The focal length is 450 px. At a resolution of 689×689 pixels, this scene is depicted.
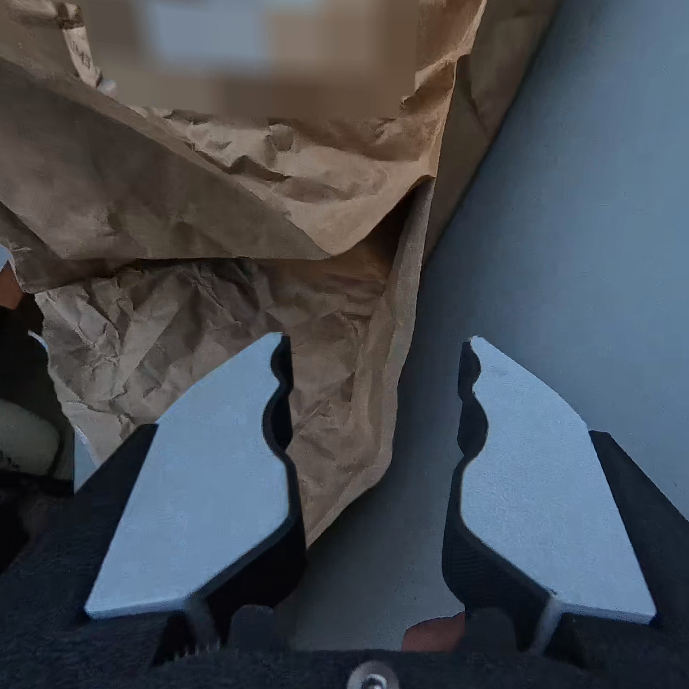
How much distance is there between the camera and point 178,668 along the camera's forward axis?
4.9 cm

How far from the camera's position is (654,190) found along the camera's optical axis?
182 mm

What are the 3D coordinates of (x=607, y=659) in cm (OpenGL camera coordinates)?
(3.2, -3.9, -5.0)

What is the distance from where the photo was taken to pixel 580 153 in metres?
0.214

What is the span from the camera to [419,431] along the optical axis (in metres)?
0.213

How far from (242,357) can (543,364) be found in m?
0.130

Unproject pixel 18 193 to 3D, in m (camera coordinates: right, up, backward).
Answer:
(-0.114, 0.052, -0.176)

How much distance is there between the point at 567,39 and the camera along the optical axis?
9.83 inches

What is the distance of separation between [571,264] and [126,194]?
0.179 m

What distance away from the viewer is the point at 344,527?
22.0 cm

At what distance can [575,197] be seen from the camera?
20.6 cm

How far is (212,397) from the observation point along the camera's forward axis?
0.327 feet

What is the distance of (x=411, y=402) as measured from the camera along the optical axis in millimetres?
223

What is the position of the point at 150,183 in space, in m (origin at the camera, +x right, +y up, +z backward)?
(-0.066, 0.055, -0.169)
